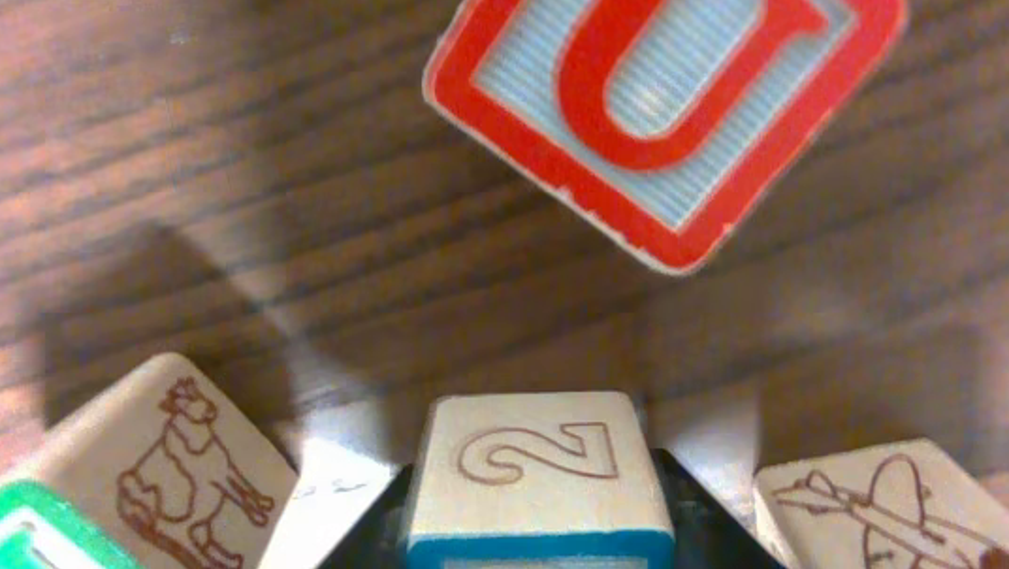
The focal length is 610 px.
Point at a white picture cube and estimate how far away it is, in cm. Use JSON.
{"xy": [537, 524], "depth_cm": 7.0}
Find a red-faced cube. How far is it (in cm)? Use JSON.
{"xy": [646, 70], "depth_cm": 5.1}
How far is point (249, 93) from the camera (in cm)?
8.1
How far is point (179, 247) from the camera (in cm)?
8.7
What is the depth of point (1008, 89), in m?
0.082
